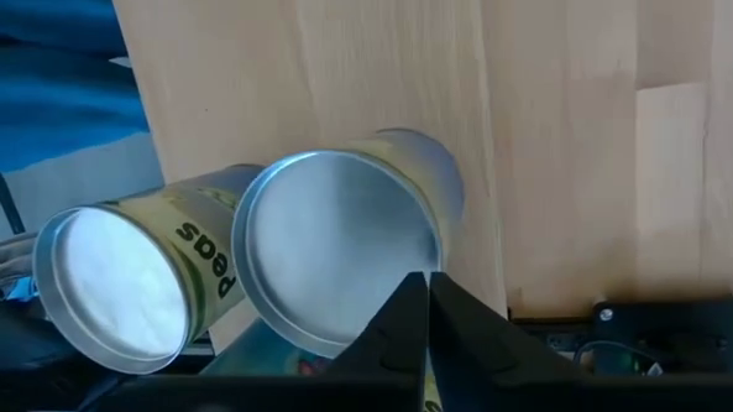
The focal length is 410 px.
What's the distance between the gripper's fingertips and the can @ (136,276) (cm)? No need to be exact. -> 11 centimeters.
